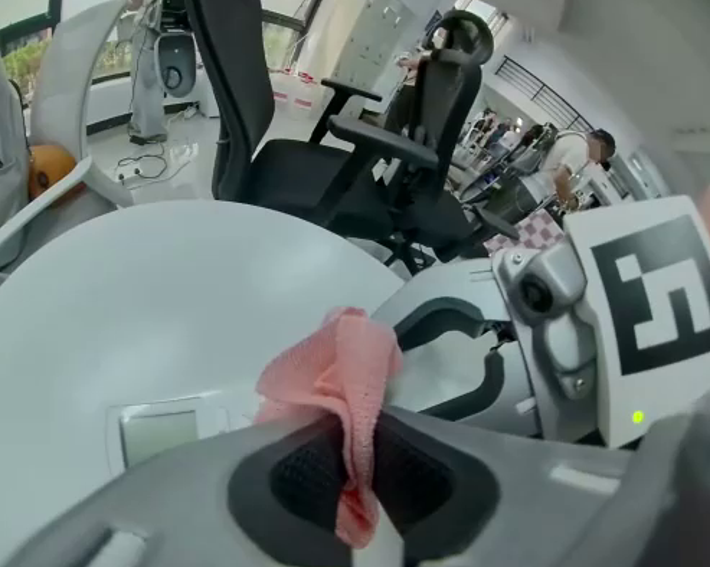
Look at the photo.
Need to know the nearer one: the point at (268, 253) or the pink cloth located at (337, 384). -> The pink cloth located at (337, 384) is closer to the camera.
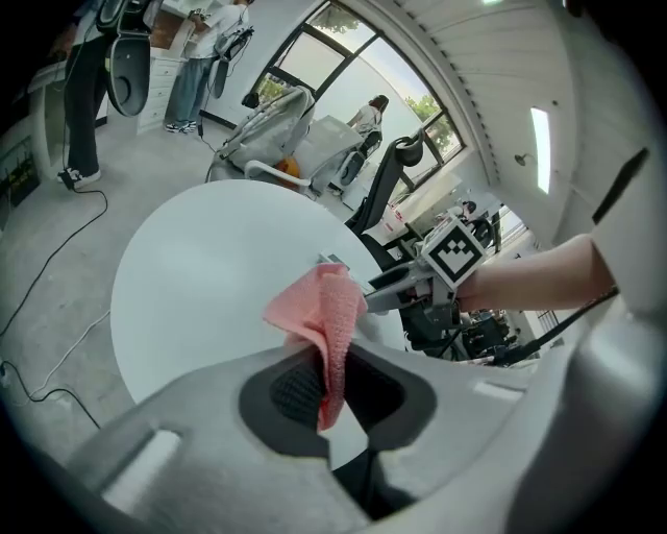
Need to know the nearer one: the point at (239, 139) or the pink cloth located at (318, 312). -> The pink cloth located at (318, 312) is closer to the camera.
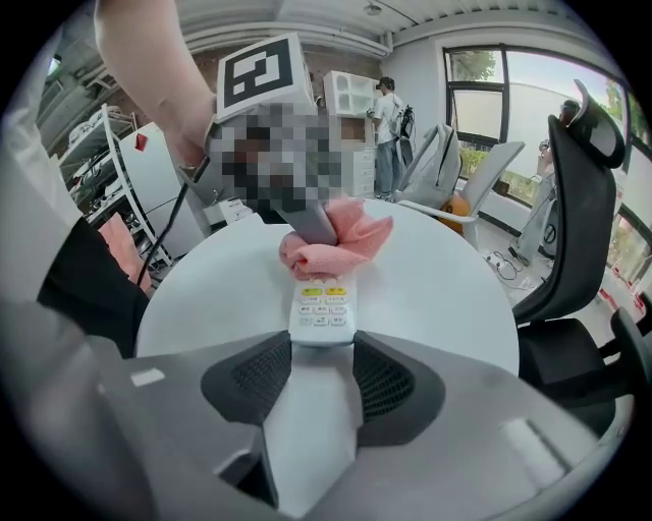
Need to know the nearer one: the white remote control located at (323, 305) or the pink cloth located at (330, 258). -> The white remote control is closer to the camera.
